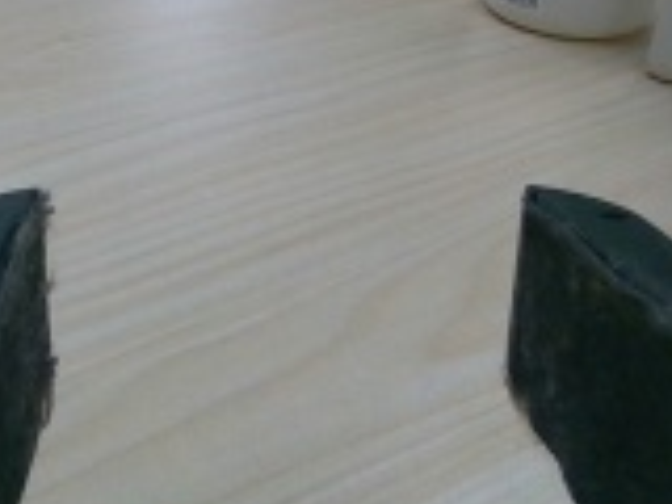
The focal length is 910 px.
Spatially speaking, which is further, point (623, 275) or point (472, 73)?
point (472, 73)

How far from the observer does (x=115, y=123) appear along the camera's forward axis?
287mm

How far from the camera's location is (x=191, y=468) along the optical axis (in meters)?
0.182

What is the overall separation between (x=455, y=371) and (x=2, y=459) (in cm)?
14.6

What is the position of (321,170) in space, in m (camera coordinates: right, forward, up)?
(-0.005, 0.278, 0.025)

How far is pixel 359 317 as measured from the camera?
22.5 centimetres

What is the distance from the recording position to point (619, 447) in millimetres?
87

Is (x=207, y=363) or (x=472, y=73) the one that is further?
(x=472, y=73)

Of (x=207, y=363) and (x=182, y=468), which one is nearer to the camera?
(x=182, y=468)

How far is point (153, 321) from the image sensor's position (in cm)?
21.4

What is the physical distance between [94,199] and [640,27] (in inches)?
9.50

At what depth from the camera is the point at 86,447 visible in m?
0.183

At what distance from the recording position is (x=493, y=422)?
0.204 metres

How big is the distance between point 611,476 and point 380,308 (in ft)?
0.464

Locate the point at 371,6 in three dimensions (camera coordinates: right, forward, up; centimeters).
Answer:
(1.4, 38.9, 10.5)

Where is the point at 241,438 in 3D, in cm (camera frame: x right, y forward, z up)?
(-2.0, 19.0, -3.8)

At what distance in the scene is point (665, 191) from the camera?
288 mm

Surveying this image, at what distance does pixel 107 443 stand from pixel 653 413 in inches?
5.06

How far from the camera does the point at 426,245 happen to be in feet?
0.827

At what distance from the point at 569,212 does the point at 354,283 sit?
138 mm

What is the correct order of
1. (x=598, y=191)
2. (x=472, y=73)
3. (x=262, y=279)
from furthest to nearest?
(x=472, y=73) > (x=598, y=191) > (x=262, y=279)

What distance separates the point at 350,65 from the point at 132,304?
0.155 meters

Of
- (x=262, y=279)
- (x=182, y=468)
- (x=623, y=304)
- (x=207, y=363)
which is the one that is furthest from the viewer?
(x=262, y=279)
